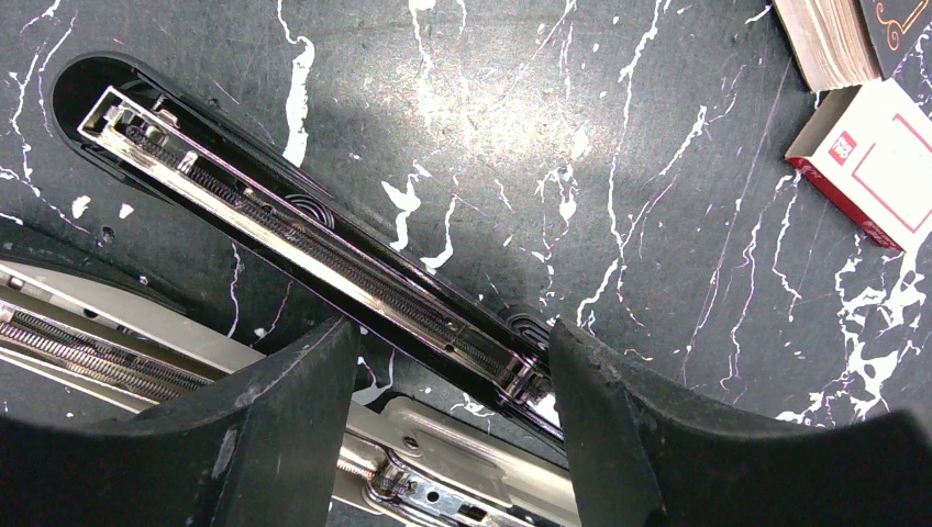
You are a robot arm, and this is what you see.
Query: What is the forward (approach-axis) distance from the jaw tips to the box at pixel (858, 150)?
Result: 5.9 cm
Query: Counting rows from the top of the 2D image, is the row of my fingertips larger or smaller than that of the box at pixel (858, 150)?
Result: larger
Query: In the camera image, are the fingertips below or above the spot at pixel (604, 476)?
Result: above
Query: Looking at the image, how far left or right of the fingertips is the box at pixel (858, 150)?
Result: right 14.7 cm
